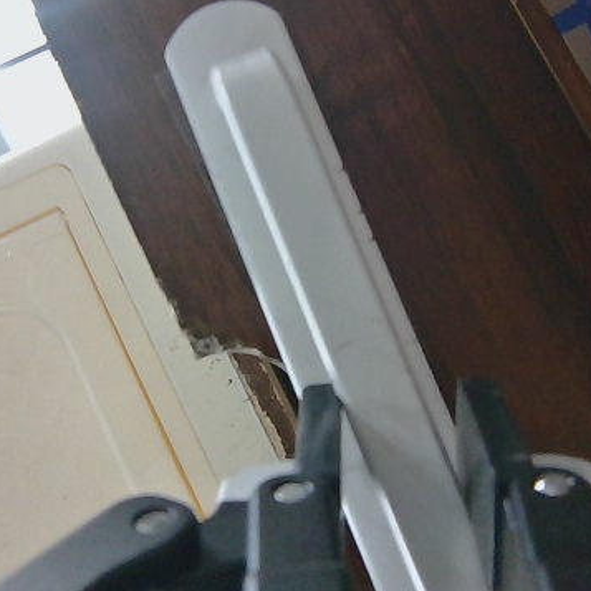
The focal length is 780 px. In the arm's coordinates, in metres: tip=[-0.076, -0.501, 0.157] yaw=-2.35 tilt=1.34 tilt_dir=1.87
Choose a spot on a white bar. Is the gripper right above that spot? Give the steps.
White bar: at (310, 254)
Going straight down, the gripper lands at: (403, 407)
Error right in the picture ≈ -0.034 m
Error up in the picture ≈ 0.016 m
Picture right, in the arm's axes = (cos(yaw), sin(yaw)) = (cos(-2.35), sin(-2.35)) = (-0.703, -0.711)
Picture up, in the arm's axes = (-sin(yaw), cos(yaw)) = (0.711, -0.703)
Move = error right × picture right + error up × picture up = -0.034 × (-0.703, -0.711) + 0.016 × (0.711, -0.703) = (0.035, 0.013) m
Goal = tip + move = (-0.076, -0.501) + (0.035, 0.013) = (-0.041, -0.488) m
Distance to move = √(0.035² + 0.013²) = 0.037 m
Lined up (within 0.02 m)? 0.037 ≥ 0.02, so no
